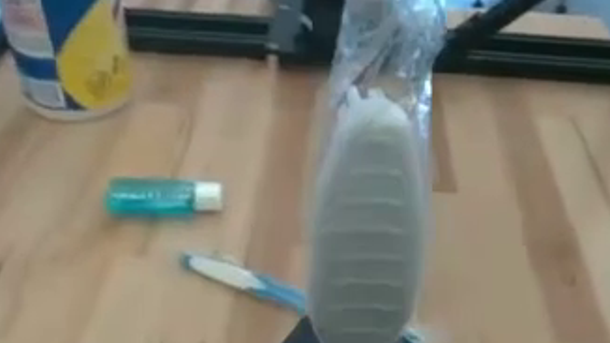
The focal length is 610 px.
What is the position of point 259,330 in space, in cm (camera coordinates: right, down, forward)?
(-3.1, 10.6, 39.5)

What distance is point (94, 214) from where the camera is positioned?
1.575 feet

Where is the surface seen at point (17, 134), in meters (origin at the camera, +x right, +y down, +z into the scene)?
(-0.270, -0.035, 0.565)

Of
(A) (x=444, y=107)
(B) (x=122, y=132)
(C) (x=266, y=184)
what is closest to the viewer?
(C) (x=266, y=184)

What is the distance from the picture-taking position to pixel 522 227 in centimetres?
49.1

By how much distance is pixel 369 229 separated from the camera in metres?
0.070

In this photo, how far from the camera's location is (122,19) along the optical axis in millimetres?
578

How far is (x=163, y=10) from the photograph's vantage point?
2.465 ft

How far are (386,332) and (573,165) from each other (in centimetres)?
54.5

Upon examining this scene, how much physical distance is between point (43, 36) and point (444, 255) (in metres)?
0.383

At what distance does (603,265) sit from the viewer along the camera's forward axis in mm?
461

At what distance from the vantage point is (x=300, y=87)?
655 mm

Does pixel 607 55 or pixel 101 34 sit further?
pixel 607 55

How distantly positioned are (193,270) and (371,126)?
0.386m

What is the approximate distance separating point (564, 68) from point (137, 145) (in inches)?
18.29

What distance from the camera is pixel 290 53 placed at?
678 mm

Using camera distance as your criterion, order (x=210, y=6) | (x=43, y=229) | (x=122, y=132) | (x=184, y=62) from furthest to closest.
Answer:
1. (x=210, y=6)
2. (x=184, y=62)
3. (x=122, y=132)
4. (x=43, y=229)

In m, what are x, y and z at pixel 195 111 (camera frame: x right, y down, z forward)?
(-0.110, -0.059, 0.609)

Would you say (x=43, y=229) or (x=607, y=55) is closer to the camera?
(x=43, y=229)

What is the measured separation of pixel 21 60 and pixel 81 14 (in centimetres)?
7.7

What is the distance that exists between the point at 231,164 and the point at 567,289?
0.957ft

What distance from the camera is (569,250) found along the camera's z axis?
47.3 centimetres
